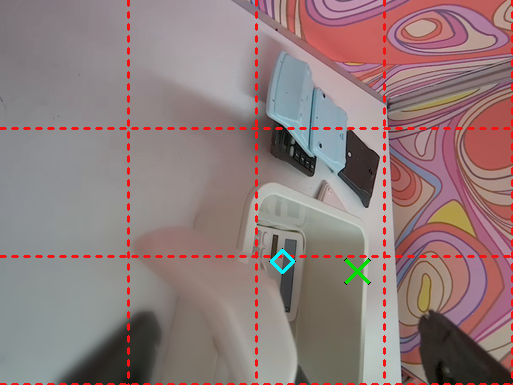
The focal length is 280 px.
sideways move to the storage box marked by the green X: right 97 mm
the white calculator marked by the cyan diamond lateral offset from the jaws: left 6 mm
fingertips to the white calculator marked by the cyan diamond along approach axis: 288 mm
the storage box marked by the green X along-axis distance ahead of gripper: 225 mm
